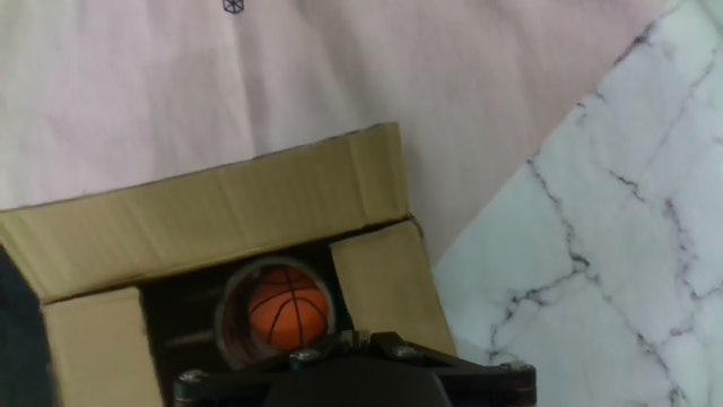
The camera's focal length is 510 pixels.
point 358,143 camera range (cm): 25
point 410,315 distance from the small basketball at 290,315 (cm): 10
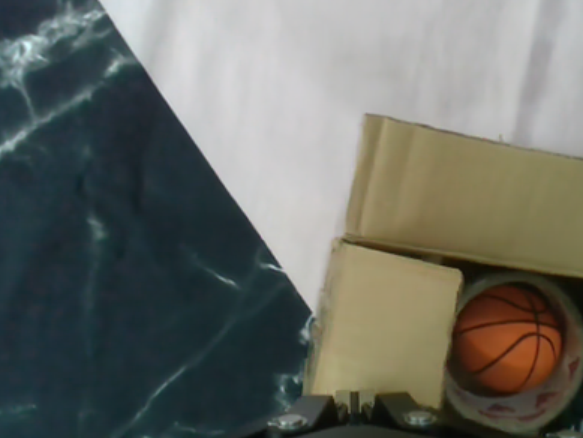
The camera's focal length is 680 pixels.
point 576,6 camera range (cm): 41
point 276,366 distance from the orange ball at 508,338 (cm): 15
